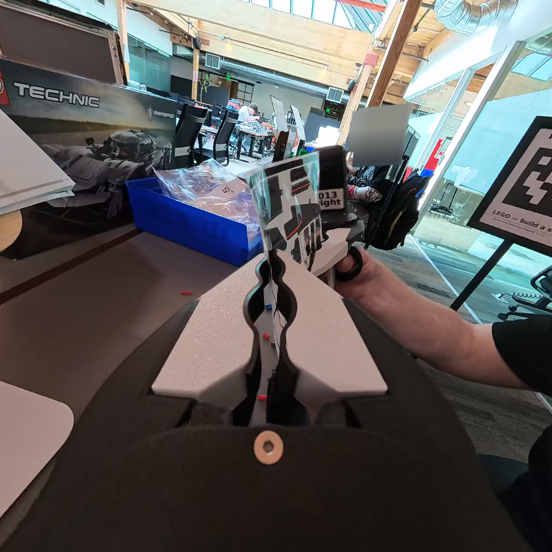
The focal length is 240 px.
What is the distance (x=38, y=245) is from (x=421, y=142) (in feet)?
19.495

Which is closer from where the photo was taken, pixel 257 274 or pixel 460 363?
pixel 257 274

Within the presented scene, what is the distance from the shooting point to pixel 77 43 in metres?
0.569

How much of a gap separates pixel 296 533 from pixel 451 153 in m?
4.586

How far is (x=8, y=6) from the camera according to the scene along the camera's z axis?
487mm

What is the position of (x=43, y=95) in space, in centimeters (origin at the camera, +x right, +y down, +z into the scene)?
(-32.3, -25.1, 33.5)

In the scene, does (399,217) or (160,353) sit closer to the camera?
(160,353)

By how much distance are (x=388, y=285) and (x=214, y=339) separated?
0.353 metres

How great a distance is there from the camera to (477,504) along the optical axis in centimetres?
4.5

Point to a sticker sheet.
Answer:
[289,204]

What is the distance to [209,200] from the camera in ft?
1.747

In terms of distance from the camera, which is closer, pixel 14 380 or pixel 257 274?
pixel 257 274

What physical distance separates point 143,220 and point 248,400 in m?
0.456

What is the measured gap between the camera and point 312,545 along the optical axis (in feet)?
0.123

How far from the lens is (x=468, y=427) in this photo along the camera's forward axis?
49.82 inches

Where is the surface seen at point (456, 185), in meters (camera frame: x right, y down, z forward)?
(2.456, -1.228, 3.406)

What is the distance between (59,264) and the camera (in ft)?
1.291

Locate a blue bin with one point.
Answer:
(187, 220)

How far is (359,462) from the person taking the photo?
0.155 ft
